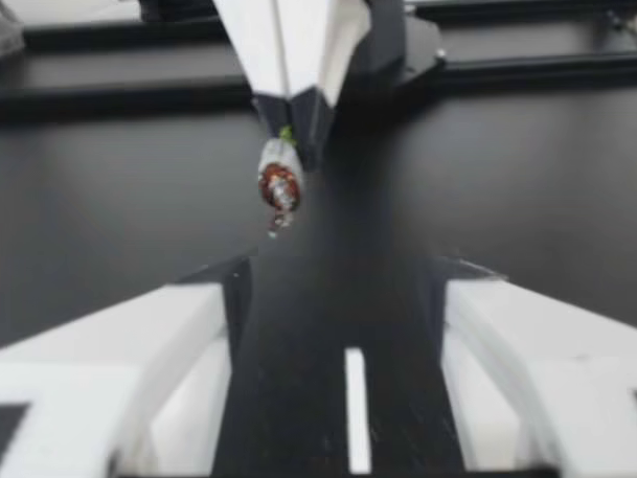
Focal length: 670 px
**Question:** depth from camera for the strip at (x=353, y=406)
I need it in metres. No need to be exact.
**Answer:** 0.38

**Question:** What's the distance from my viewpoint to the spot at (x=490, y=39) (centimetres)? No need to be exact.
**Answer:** 73

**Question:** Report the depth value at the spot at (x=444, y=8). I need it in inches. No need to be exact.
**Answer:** 31

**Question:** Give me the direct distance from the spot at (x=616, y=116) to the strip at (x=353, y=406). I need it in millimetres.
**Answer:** 381

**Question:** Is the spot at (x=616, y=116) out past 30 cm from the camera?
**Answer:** yes

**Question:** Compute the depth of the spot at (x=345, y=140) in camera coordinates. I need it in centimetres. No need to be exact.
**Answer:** 60

